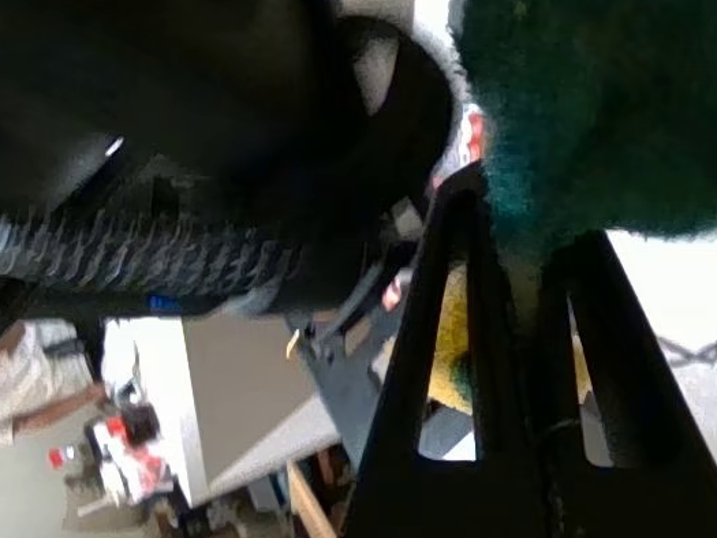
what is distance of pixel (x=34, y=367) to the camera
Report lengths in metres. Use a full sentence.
The distance from the camera to pixel (x=34, y=367) is 3.034 metres.
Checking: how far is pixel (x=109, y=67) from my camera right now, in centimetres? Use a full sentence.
The camera sees pixel (x=109, y=67) at a depth of 8.3 centimetres.
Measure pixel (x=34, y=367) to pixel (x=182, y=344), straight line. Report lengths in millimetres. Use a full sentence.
The distance separating pixel (x=34, y=367) and pixel (x=182, y=344) is roughly 1765 millimetres.
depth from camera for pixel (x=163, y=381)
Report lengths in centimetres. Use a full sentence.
The distance from the camera to pixel (x=163, y=381) is 160.4 centimetres.
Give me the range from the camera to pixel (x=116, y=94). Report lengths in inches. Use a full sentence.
Pixel (x=116, y=94) appears at a camera distance of 3.4 inches.
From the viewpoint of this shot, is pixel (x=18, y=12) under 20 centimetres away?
yes
